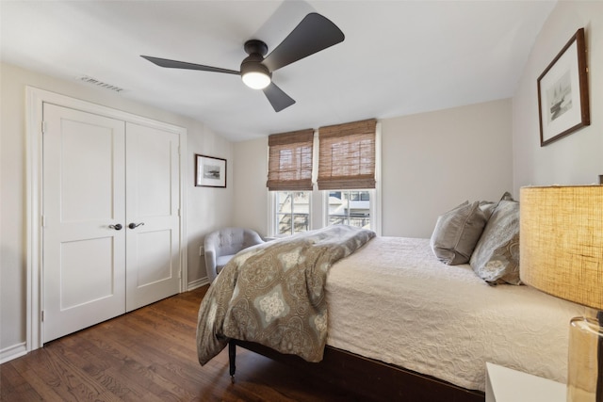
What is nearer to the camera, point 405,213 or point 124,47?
point 124,47

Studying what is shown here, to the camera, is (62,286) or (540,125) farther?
(62,286)

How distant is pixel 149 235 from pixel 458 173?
3.61 meters

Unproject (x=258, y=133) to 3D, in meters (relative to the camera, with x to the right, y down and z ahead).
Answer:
(-0.66, -1.04, 3.70)

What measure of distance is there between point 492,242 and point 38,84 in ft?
11.9

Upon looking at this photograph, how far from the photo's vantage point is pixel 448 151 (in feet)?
8.70

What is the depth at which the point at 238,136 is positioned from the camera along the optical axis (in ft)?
12.7

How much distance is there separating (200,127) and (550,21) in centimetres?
360

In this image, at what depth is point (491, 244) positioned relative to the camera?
129 centimetres

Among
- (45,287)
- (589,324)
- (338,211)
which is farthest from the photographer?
(338,211)

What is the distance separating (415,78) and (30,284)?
12.4 ft

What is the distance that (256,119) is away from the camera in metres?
3.21

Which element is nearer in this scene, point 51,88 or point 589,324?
point 589,324

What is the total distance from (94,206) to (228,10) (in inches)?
89.2

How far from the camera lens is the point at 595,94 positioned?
1.07 meters

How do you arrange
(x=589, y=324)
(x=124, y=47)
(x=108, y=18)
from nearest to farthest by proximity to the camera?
(x=589, y=324)
(x=108, y=18)
(x=124, y=47)

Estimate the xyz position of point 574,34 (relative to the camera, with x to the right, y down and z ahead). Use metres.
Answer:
(1.38, -0.84, 1.22)

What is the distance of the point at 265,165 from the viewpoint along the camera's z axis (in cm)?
384

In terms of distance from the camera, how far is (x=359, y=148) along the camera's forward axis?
3.10 meters

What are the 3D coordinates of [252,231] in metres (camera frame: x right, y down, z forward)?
(-0.77, 0.47, 3.76)

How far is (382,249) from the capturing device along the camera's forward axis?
2.00 meters

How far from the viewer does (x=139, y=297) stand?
9.18ft

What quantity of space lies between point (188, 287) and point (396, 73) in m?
3.56
